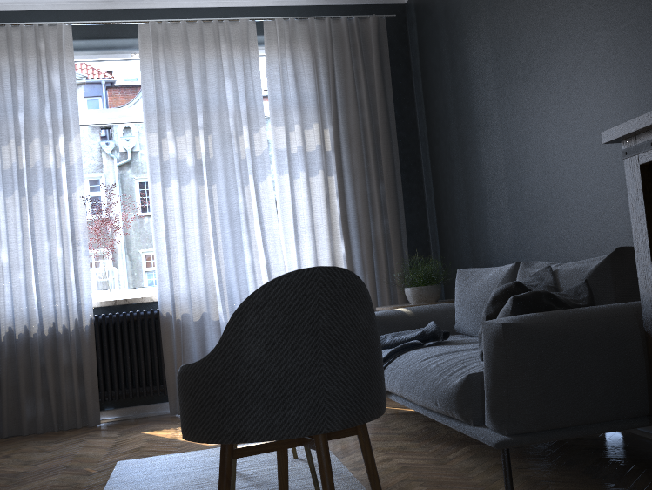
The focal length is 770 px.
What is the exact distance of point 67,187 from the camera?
5350 millimetres

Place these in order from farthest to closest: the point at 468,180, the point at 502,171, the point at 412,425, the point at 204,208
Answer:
the point at 204,208, the point at 468,180, the point at 502,171, the point at 412,425

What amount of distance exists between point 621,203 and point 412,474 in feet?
4.74

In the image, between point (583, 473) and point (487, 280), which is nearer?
point (583, 473)

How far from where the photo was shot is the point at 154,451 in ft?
13.5

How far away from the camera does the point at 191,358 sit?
17.8ft

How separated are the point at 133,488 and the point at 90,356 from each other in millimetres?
2190

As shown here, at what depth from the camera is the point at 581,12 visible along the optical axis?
136 inches

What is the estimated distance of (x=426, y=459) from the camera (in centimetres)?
322

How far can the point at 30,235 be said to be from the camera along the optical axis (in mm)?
5325

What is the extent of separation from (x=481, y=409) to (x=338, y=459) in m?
0.95

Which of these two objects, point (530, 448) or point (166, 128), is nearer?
point (530, 448)

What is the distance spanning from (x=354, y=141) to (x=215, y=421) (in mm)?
3823

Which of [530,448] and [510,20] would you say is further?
[510,20]

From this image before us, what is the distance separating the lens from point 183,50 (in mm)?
5582

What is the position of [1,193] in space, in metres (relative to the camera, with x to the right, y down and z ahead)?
(-2.19, -0.35, 5.32)

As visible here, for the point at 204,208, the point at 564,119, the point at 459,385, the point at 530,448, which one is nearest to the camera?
the point at 459,385

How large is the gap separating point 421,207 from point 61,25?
9.51 ft

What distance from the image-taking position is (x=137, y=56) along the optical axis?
5891 mm

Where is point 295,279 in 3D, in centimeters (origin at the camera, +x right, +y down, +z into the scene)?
(-8, 9, 208)

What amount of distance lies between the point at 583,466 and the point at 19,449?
334 cm

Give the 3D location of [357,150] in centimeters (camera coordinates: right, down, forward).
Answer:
(23, -70, 570)

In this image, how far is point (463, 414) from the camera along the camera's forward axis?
2704 millimetres
